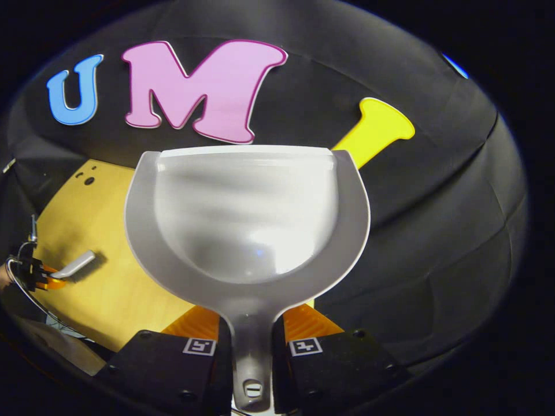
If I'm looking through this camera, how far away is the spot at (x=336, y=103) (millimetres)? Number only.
276
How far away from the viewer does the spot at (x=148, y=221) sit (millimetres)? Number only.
140
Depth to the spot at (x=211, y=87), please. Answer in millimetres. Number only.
259
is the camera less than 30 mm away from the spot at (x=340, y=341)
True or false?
False.
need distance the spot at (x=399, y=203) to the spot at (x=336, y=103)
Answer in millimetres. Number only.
383
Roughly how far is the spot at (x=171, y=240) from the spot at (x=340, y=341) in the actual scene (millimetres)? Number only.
165
